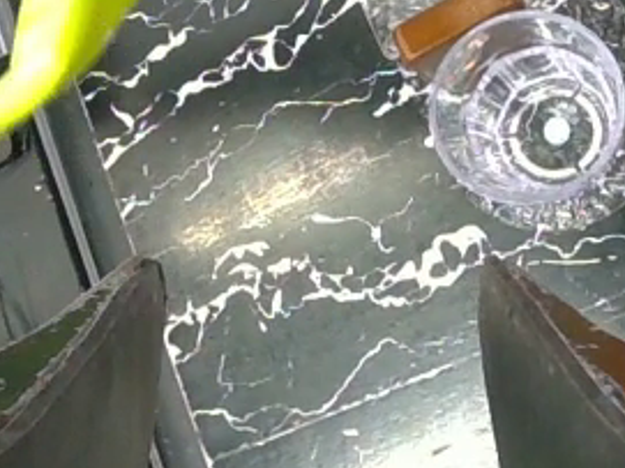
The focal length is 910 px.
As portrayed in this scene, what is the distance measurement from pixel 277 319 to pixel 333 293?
3.7 cm

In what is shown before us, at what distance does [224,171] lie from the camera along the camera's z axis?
0.541 m

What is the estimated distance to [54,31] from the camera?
0.626 feet

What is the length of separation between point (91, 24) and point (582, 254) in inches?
12.77

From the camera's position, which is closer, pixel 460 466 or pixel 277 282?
pixel 460 466

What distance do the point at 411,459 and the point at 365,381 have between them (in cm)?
4.8

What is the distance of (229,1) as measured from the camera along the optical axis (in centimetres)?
54.4

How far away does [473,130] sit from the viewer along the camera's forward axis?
440 mm

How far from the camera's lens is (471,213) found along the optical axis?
480 millimetres

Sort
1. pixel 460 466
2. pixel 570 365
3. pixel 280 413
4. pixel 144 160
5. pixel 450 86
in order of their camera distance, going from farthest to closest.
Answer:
pixel 144 160 → pixel 280 413 → pixel 460 466 → pixel 450 86 → pixel 570 365

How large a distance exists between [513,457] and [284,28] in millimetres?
434

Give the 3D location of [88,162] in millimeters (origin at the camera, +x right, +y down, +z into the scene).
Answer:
(-143, -46, 582)

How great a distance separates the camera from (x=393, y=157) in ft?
1.637

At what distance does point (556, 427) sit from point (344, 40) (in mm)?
433

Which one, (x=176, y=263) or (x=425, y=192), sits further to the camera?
(x=176, y=263)

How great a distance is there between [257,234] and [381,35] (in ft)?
0.447

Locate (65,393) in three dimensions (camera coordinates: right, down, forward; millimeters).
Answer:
(-25, 16, 94)

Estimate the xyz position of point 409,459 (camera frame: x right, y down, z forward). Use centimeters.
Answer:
(5.2, 11.9, 48.9)

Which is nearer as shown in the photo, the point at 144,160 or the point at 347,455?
the point at 347,455

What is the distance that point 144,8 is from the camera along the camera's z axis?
568 mm

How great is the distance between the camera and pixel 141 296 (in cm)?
12.9

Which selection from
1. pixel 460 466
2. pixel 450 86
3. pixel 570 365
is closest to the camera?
pixel 570 365

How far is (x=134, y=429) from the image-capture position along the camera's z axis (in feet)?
0.416
